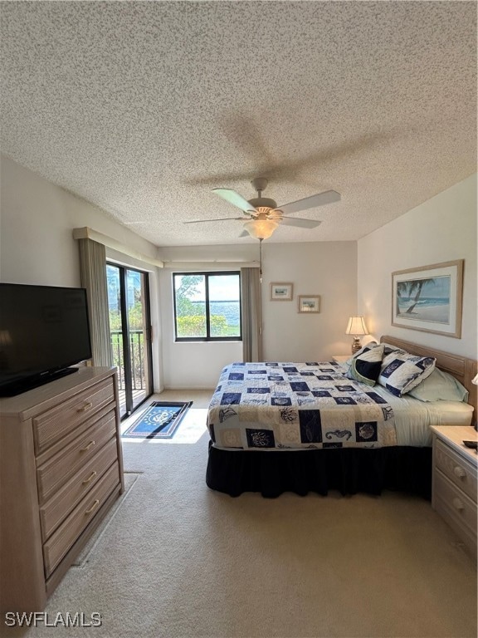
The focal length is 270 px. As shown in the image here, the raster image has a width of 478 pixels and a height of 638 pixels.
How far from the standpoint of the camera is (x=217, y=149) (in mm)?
1767

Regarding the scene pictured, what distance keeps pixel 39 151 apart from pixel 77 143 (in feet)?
0.99

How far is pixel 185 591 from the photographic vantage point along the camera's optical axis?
4.85 feet

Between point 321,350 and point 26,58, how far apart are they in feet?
15.0

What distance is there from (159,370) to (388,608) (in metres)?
4.00

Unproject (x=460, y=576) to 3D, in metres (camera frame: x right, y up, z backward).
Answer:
(1.24, -1.44, -1.54)

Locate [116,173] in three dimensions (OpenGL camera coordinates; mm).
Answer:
(-934, 1111, -2082)

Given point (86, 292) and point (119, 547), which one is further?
point (86, 292)

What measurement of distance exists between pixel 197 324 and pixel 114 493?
122 inches

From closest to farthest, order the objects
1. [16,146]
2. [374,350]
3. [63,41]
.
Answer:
1. [63,41]
2. [16,146]
3. [374,350]

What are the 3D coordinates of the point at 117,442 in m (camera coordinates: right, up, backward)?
(-0.98, -0.99, -2.19)

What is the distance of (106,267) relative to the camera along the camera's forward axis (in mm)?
2955

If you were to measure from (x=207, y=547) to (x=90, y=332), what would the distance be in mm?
1921

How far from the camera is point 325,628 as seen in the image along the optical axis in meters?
1.31

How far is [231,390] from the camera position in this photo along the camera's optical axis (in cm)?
266

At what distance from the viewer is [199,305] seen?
4945mm

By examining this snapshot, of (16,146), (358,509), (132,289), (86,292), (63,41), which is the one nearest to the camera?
(63,41)

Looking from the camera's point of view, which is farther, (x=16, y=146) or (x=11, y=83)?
(x=16, y=146)

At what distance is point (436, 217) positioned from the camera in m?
2.61

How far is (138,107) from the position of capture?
1372 millimetres

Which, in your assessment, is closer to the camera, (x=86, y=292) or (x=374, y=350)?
(x=86, y=292)

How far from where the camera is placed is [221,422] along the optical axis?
223 centimetres

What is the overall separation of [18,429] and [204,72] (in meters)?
1.82
